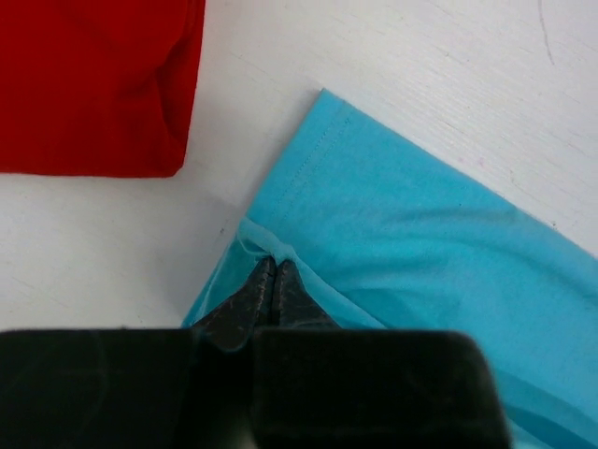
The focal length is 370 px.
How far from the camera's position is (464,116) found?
18.8 cm

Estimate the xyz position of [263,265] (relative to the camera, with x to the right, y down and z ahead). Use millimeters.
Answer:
(-10, 14, 137)

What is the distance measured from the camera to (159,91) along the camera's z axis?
0.16m

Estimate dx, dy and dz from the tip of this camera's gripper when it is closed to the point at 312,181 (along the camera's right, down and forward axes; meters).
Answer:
(0.016, -0.040, 0.038)

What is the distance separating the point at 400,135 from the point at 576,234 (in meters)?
0.11

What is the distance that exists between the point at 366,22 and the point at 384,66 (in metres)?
0.02

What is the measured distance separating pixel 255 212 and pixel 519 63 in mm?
156

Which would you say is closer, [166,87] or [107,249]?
[166,87]

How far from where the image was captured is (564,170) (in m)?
0.19

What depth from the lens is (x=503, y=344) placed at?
19.8cm

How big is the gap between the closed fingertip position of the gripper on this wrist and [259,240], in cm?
3.5

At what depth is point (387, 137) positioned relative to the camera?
188mm

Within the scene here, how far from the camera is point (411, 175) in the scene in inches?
7.47

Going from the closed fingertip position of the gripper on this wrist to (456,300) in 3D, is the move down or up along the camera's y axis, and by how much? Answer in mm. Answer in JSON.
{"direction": "down", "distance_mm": 22}

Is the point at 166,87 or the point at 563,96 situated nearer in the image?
the point at 166,87

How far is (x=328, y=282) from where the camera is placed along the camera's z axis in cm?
19.1

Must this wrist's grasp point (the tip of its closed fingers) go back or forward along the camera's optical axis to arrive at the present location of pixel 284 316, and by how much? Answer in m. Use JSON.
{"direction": "back", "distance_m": 0.061}

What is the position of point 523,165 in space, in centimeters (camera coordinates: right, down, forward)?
(12.2, -3.3, 19.1)

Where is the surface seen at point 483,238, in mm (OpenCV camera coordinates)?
(101, 6, 193)

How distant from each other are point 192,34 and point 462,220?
0.16 metres

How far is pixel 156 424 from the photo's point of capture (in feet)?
0.10

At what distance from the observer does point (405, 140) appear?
18.8 cm

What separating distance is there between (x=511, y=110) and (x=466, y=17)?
0.05 meters

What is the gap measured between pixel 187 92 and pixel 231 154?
0.04m
